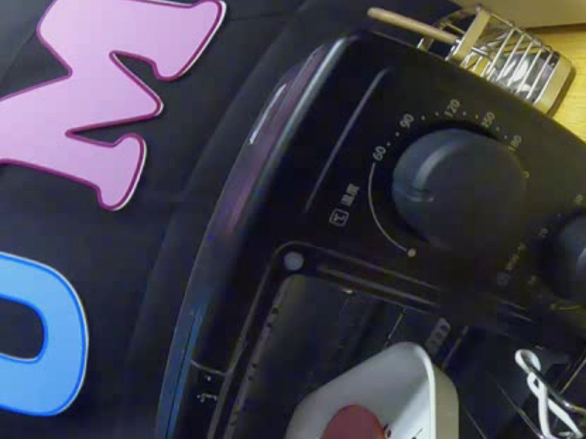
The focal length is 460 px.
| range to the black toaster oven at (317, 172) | 12 centimeters |
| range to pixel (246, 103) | 66 centimeters |
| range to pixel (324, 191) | 12 centimeters |
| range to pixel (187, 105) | 65 centimeters |
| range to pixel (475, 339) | 24 centimeters |
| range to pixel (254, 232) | 12 centimeters |
